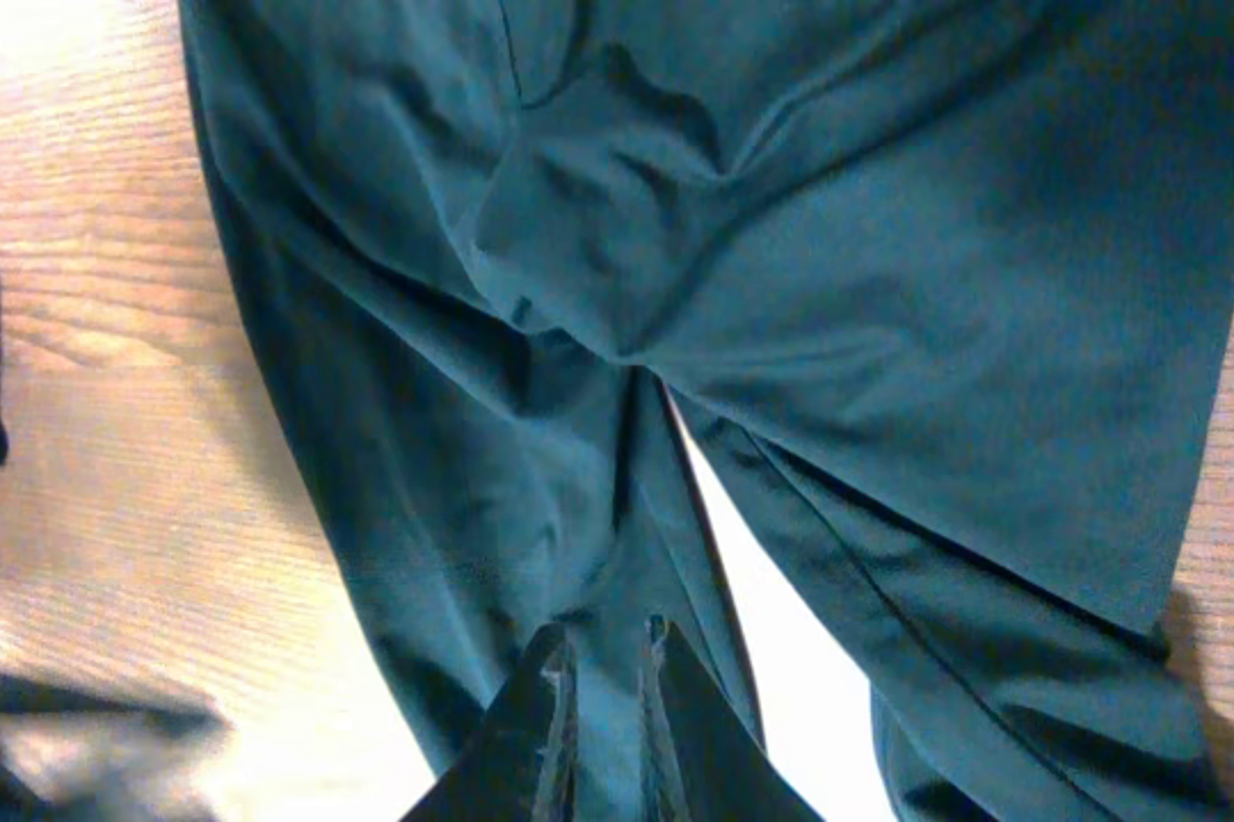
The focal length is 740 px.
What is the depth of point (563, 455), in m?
0.26
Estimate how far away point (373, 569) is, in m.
0.30
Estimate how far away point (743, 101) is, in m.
0.23
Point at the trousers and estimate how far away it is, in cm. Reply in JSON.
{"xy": [860, 224], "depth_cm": 22.0}
